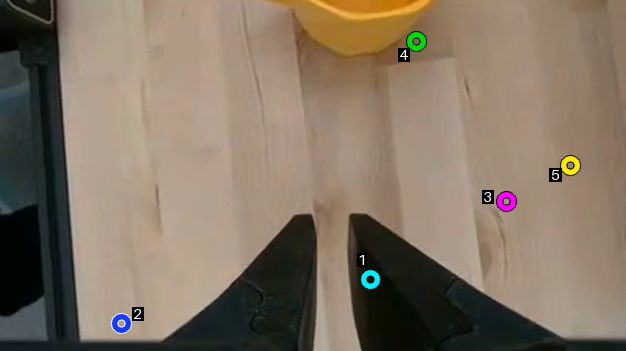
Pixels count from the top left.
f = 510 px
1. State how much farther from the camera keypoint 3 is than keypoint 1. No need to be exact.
8 inches
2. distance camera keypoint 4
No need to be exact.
12 inches
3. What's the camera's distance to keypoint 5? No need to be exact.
12 inches
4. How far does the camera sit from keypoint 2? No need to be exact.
12 inches
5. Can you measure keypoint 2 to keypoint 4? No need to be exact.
10 inches
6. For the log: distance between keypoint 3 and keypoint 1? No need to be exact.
9 inches
